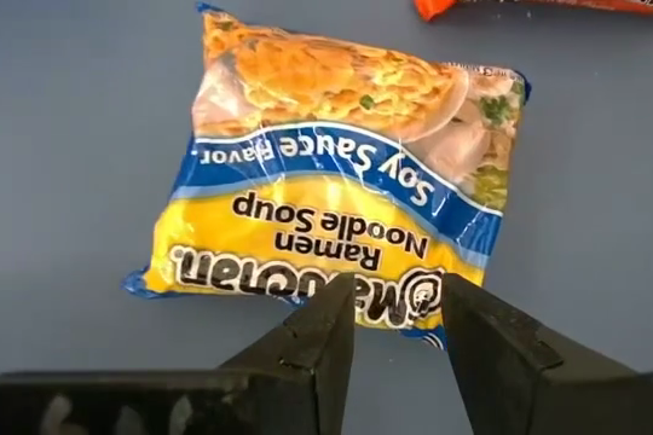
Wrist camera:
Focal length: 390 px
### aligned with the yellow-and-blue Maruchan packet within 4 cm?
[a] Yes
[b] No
a

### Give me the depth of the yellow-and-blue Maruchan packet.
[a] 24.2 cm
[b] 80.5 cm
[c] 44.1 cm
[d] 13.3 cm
d

